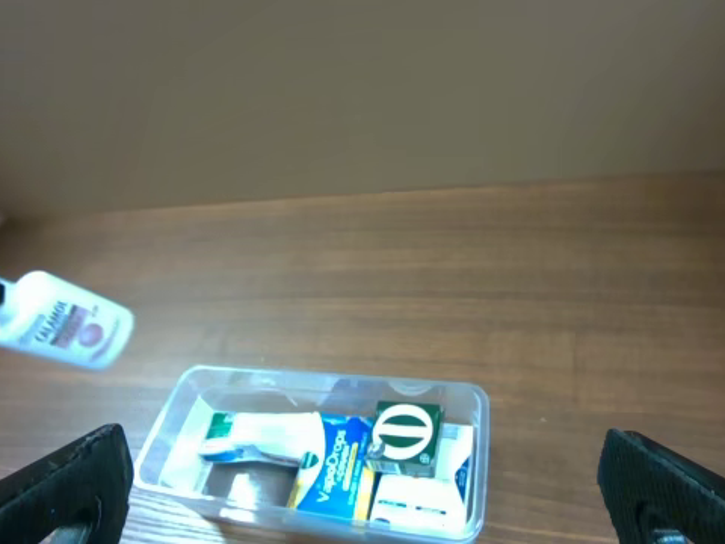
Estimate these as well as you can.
Query: Out of the container at x=242, y=505 and the green Zam-Buk box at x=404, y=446, which is closer to the end effector?
Result: The green Zam-Buk box
Query: How far are the fingers' ends from the white bottle? A rough figure will do.
Result: About 35 centimeters
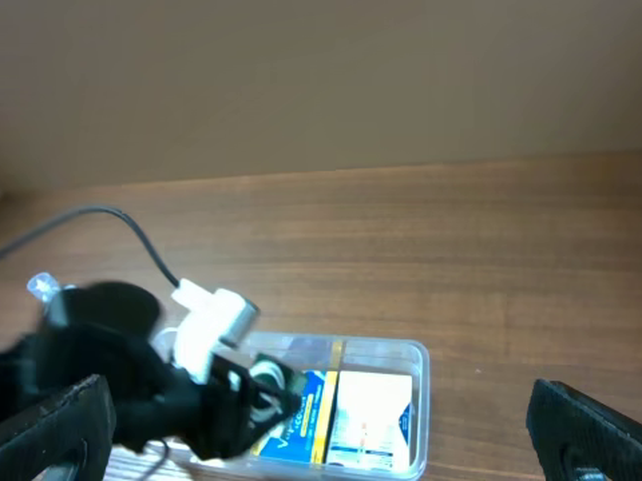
Query: How far are the fingers' ends from the container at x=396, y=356? A rough figure will do.
Result: About 40 centimeters
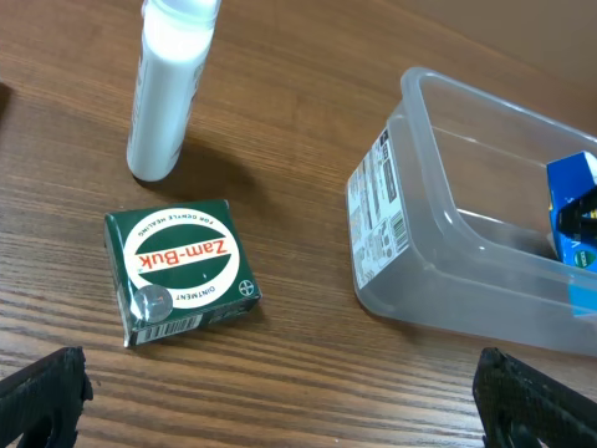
Query: How far are the fingers' ends from the green Zam-Buk box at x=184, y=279? A rough figure will do.
Result: About 10 centimeters
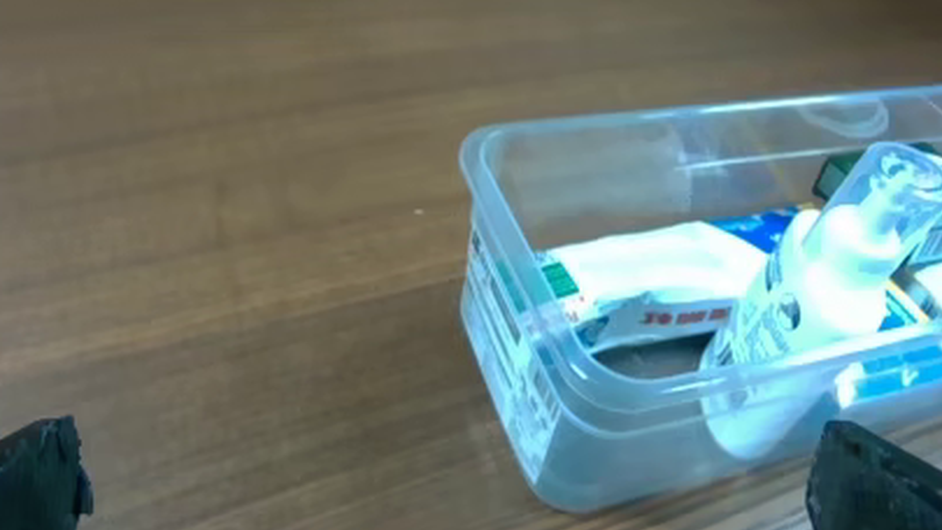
Query: How far are the fingers' ends from the white bottle? A rough figure will do.
Result: About 21 centimeters
